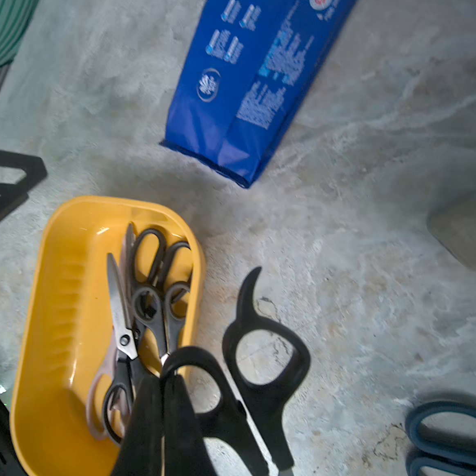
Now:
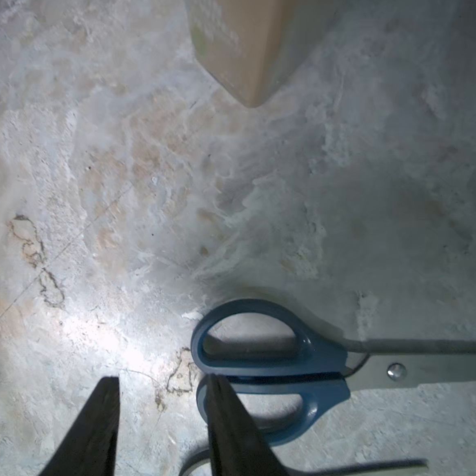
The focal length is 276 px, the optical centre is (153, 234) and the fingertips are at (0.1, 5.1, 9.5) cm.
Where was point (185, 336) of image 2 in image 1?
[395, 416]
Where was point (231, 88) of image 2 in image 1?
[459, 256]
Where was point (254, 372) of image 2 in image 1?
[463, 459]
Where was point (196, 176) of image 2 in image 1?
[417, 304]
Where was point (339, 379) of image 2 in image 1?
out of view
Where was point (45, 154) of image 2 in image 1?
[292, 263]
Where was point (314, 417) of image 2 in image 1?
out of view
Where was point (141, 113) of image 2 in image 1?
[375, 252]
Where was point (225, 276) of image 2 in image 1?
[436, 380]
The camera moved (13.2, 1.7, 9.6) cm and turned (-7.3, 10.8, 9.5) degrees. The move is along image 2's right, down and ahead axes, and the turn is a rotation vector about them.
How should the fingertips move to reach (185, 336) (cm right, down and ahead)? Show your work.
Match in image 1: (395, 416)
Lens distortion: small
Corrected for the turn = (395, 416) rotated by (7.3, -10.8, -9.5) degrees = (323, 320)
Parallax in x = 323 - 185 = 138 px
Pixels from centre = 323 - 153 = 170 px
Depth = (focal length * move right - pixels from centre * move ahead) / parallax = (276 * 13.2 - 170 * 9.6) / 138 = (3643.2 - 1632) / 138 = 2011.2 / 138 = 14.6 cm
Right of the camera: about 1.7 cm
Down from the camera: about 5.0 cm
Offset = (right, down, depth) - fingertips = (1.7, 5.0, 14.6) - (0.1, 5.1, 9.5) = (1.6, -0.1, 5.1) cm
Between the fingers? no
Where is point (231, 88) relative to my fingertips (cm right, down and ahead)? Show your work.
Match in image 1: (459, 256)
Lens distortion: small
Corrected for the turn = (459, 256) rotated by (7.3, -10.8, -9.5) degrees = (361, 181)
Parallax in x = 361 - 231 = 130 px
Pixels from centre = 361 - 153 = 208 px
Depth = (focal length * move right - pixels from centre * move ahead) / parallax = (276 * 13.2 - 208 * 9.6) / 130 = (3643.2 - 1996.8) / 130 = 1646.4 / 130 = 12.7 cm
Right of the camera: about 3.5 cm
Down from the camera: about -6.2 cm
Offset = (right, down, depth) - fingertips = (3.5, -6.2, 12.7) - (0.1, 5.1, 9.5) = (3.4, -11.3, 3.2) cm
Between the fingers? no
